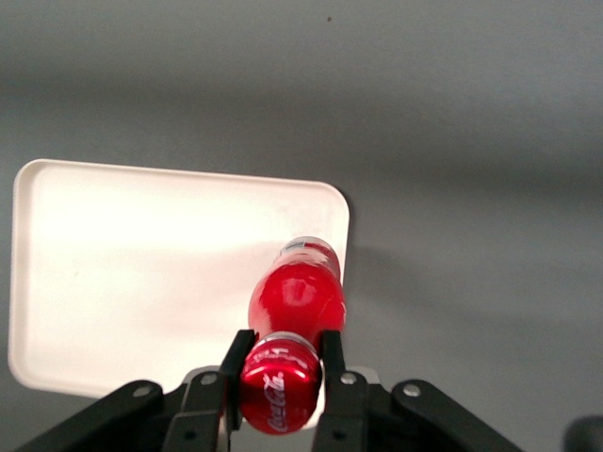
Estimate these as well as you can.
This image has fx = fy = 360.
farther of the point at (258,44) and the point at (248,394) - The point at (258,44).
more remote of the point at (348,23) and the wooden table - Not visible.
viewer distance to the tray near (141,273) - 0.40 m.
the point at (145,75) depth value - 0.38 m.
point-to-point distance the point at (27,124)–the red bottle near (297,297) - 0.41 m.
